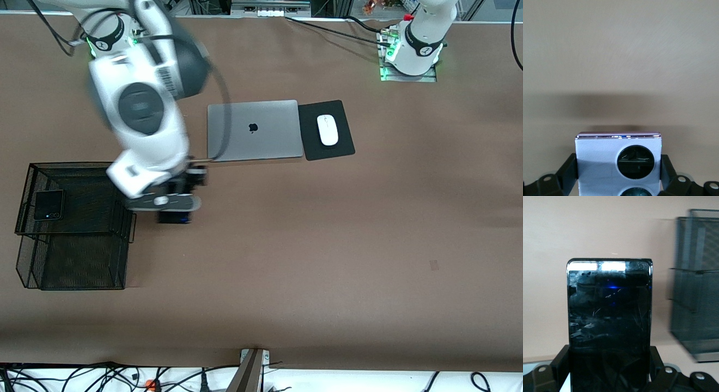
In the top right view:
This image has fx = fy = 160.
- How far off is the lavender phone @ [619, 163] from whoever took this picture?
- about 0.136 m
- Is the spot at pixel [667, 78] less than 0.3 m out from the lens? (yes/no)
- yes
- Tell me the distance from the viewpoint to the spot at pixel [586, 96].
- about 0.188 m
- Could you tell me how far apart the lavender phone @ [619, 163] and the spot at pixel [643, 123] really are?
- about 0.066 m
- Measured from the camera, is the spot at pixel [643, 123] farther than the spot at pixel [550, 184]? (yes/no)
- yes
